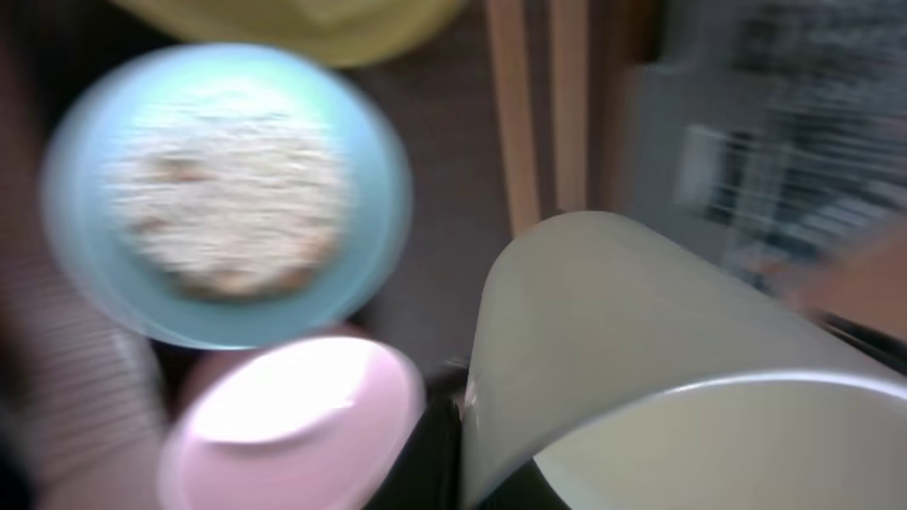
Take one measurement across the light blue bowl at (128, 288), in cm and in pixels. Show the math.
True size ≈ 12.4 cm
Edges: (226, 44), (226, 349)
Apparent size = 349 - 44 = 305 px
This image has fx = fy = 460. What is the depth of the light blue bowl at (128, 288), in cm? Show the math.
Distance from the camera = focal length · true size / apparent size = 460 · 12.4 / 305 = 18.7 cm
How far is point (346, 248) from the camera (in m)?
0.23
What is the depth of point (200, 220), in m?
0.19
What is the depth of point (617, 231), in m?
0.12
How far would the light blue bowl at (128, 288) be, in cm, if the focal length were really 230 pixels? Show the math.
Distance from the camera = focal length · true size / apparent size = 230 · 12.4 / 305 = 9.4 cm
